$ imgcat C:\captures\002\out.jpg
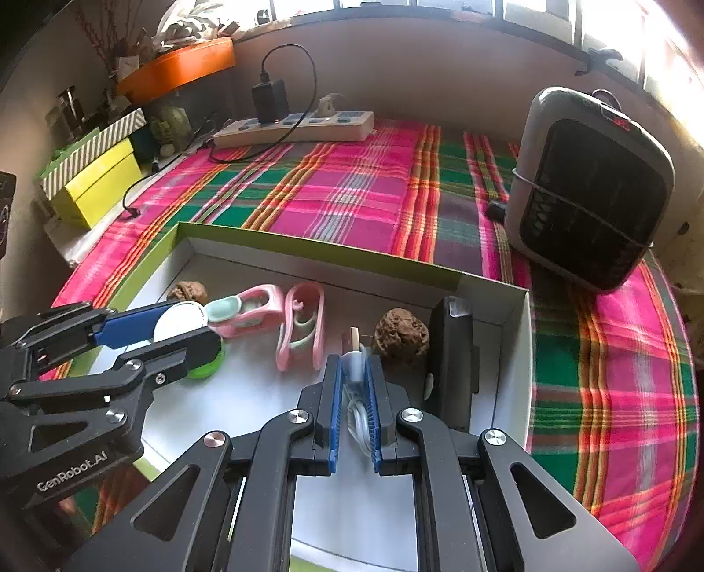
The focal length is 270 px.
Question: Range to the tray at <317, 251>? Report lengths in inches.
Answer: Looks like 5.9 inches.

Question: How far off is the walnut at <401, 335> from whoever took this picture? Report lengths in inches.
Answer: Maybe 4.7 inches.

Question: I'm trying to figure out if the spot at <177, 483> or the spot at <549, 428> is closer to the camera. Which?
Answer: It's the spot at <177, 483>.

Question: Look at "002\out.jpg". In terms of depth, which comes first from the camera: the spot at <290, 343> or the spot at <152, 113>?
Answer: The spot at <290, 343> is in front.

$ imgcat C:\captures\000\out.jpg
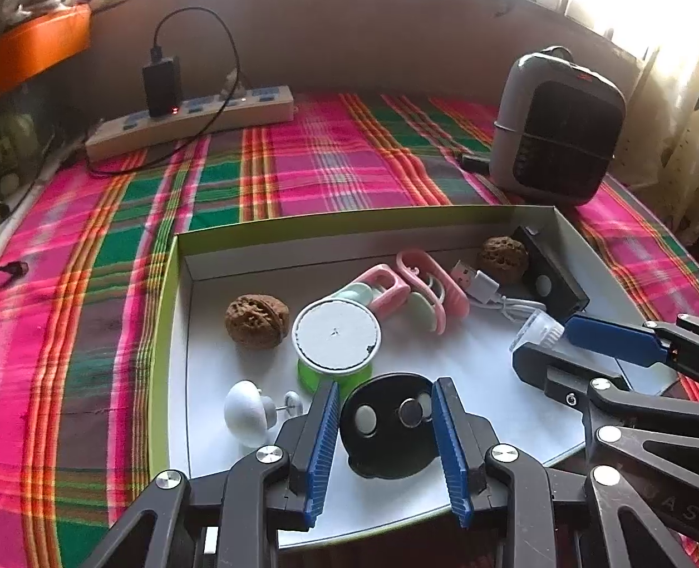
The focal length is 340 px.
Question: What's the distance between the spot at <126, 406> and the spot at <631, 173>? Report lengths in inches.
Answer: 36.0 inches

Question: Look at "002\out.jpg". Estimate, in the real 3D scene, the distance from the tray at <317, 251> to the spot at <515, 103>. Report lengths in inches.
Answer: I'd say 16.6 inches.

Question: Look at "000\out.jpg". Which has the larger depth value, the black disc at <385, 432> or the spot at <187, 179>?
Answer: The spot at <187, 179> is the farther one.

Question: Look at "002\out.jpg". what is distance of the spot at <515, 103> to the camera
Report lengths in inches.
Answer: Looks like 11.4 inches.

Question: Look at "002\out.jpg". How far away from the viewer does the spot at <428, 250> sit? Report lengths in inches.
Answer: It's 7.3 inches away.

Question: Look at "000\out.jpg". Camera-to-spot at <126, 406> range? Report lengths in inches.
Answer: The spot at <126, 406> sits about 5.2 inches away.

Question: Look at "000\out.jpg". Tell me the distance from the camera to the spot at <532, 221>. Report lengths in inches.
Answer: Around 8.3 inches.

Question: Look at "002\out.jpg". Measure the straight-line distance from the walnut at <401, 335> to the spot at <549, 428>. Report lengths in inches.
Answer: approx 4.1 inches

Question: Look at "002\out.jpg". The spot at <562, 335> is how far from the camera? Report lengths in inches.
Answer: That's 5.4 inches.

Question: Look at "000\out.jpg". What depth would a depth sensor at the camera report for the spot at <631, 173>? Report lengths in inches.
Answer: Roughly 21.9 inches.

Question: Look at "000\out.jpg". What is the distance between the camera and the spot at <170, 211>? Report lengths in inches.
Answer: Close to 9.2 inches.

